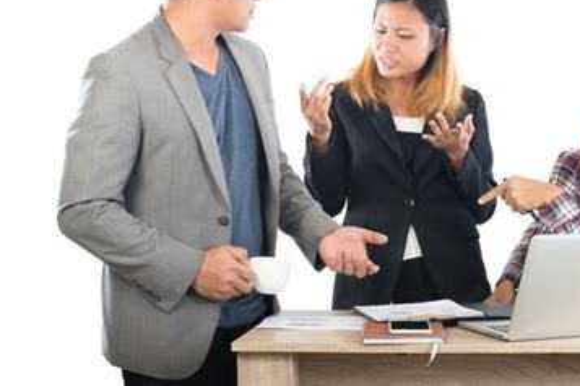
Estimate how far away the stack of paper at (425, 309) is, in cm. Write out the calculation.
Opposite edges: (361, 315), (472, 308)
True size ≈ 26.1 cm
Apparent size = √((472 − 361)² + (315 − 308)²) = 111 px
Focal length ≈ 1170 px
Depth = focal length × true size ÷ apparent size = 1170 × 26.1 ÷ 111 = 275.1 cm
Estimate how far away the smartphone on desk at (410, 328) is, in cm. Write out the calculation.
Opposite edges: (388, 328), (431, 327)
True size ≈ 9.5 cm
Apparent size = √((431 − 388)² + (328 − 327)²) = 43 px
Depth = focal length × true size ÷ apparent size = 1170 × 9.5 ÷ 43 = 258.5 cm
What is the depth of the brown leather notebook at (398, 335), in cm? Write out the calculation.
Opposite edges: (362, 333), (444, 333)
True size ≈ 17.6 cm
Apparent size = 444 − 362 = 82 px
Depth = focal length × true size ÷ apparent size = 1170 × 17.6 ÷ 82 = 251.1 cm
